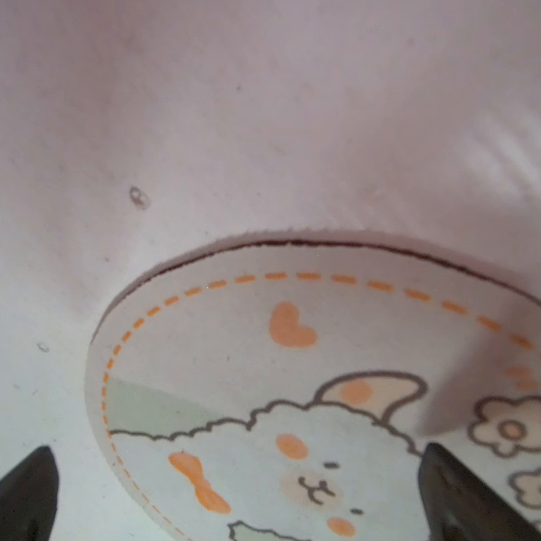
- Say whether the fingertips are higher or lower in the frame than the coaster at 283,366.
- Lower
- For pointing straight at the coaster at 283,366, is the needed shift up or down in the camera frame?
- Up
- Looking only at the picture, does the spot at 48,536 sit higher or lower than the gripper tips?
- Lower
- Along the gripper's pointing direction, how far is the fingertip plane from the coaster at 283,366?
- About 19 millimeters
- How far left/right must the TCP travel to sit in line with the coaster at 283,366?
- Right 10 millimeters
